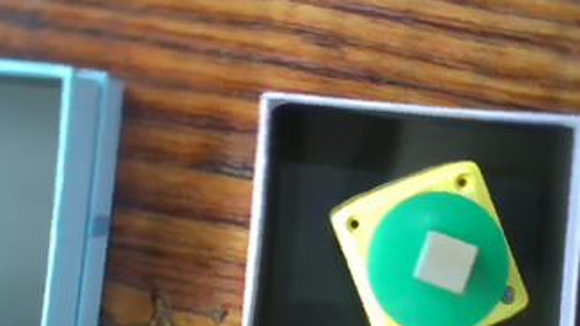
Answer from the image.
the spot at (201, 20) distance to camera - 42.6 cm.
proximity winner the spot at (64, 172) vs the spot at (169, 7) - The spot at (64, 172).
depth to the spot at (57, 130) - 42.3 cm.
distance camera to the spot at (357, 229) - 37.1 cm.
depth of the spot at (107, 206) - 41.9 cm.
